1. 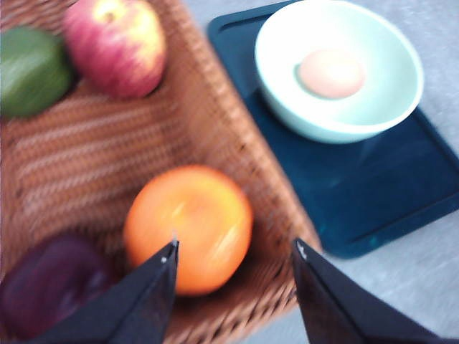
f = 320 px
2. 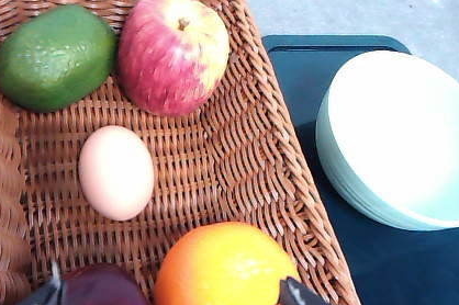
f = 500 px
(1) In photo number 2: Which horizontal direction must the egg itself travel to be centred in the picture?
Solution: right
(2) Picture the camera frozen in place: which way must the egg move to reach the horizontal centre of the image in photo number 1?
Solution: left
